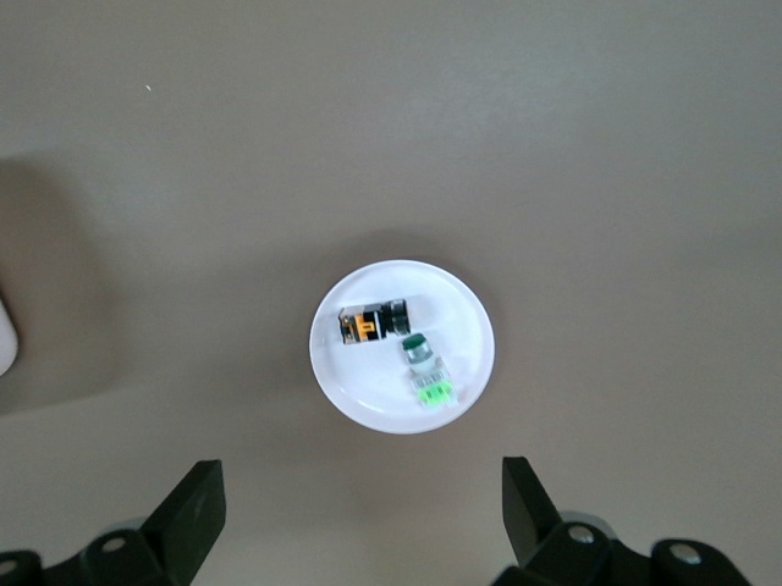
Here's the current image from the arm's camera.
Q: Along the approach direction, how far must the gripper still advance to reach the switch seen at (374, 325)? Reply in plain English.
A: The approach depth from the fingertips to the switch seen at (374, 325) is about 28.8 centimetres.
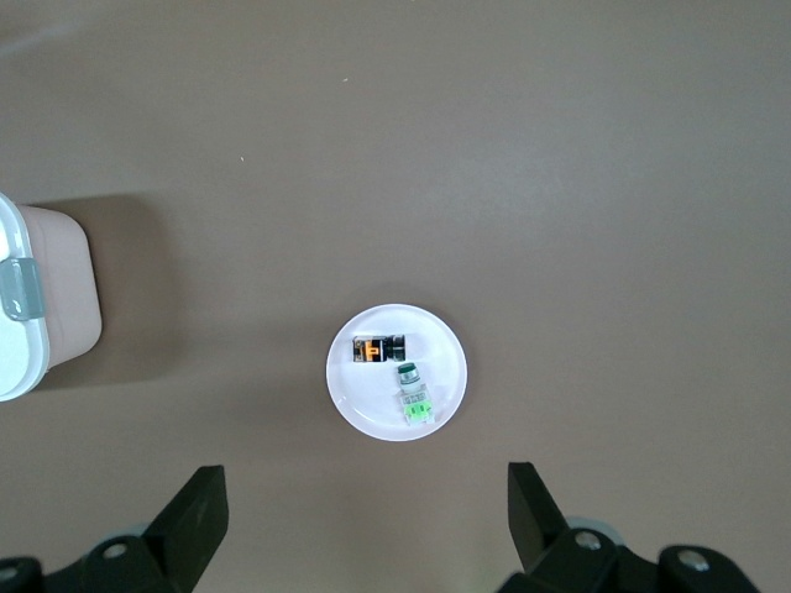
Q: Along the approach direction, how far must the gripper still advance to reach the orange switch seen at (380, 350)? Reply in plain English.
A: The approach depth from the fingertips to the orange switch seen at (380, 350) is about 43.9 centimetres.
